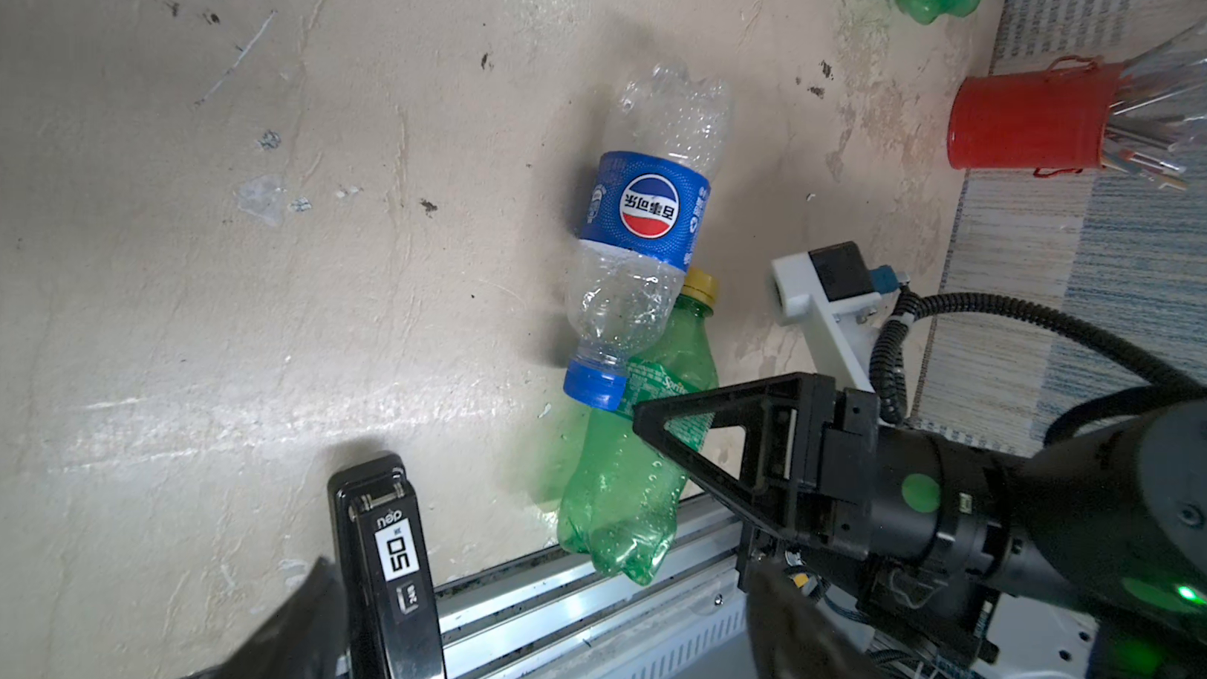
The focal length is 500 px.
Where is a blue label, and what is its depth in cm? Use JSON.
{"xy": [649, 193], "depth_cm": 22.2}
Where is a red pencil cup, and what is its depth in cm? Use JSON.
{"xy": [1026, 122], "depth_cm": 48.3}
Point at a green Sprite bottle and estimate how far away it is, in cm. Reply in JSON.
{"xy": [625, 487], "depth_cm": 25.3}
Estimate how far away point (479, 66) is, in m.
0.22
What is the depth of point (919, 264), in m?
0.56
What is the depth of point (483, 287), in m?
0.24
